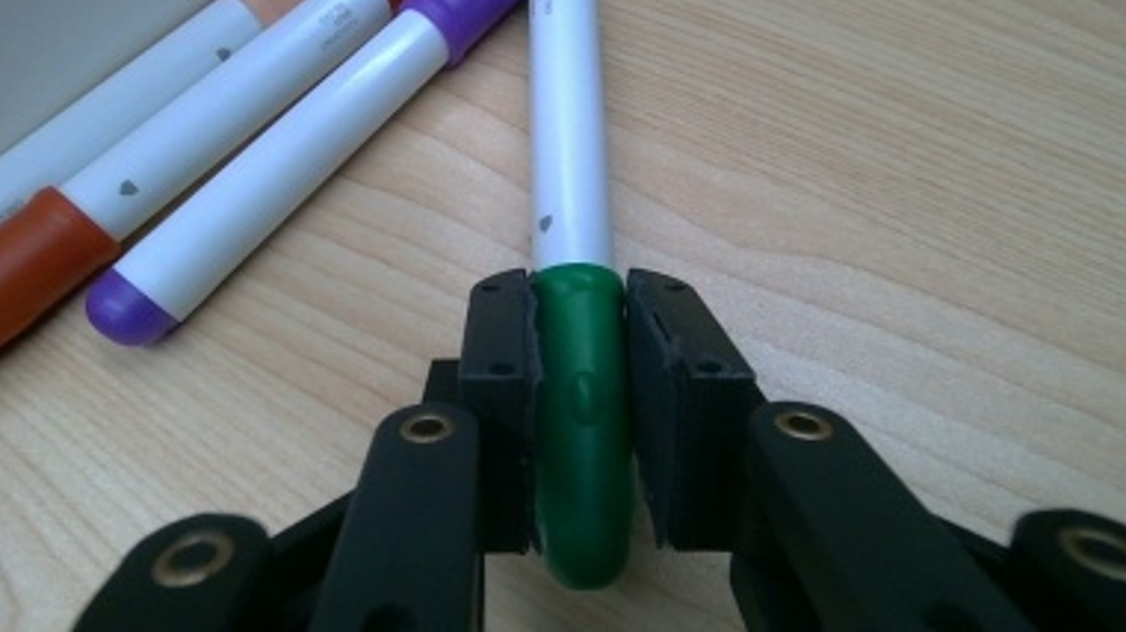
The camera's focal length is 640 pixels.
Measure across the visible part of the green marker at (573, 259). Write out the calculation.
Actual size ~ 1.1 cm
Edges: (535, 260), (609, 259)
Apparent size = sqrt((609 - 535)**2 + (260 - 259)**2) = 74 px
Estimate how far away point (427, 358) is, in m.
0.121
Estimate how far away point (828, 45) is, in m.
0.154
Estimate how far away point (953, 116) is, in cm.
14.3
